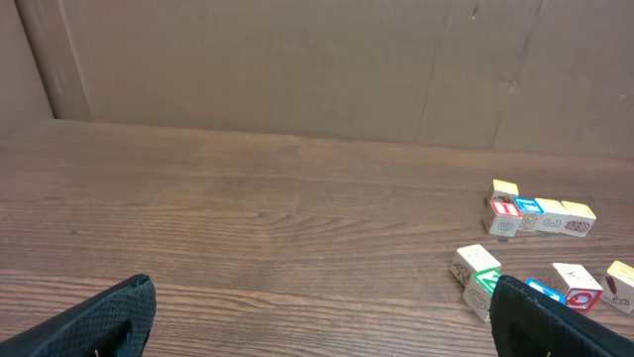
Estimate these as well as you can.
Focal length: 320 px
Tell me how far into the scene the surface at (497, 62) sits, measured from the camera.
Roughly 53.8 centimetres.
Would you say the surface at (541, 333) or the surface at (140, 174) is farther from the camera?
The surface at (140, 174).
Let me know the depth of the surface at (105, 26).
Roughly 54.6 centimetres.
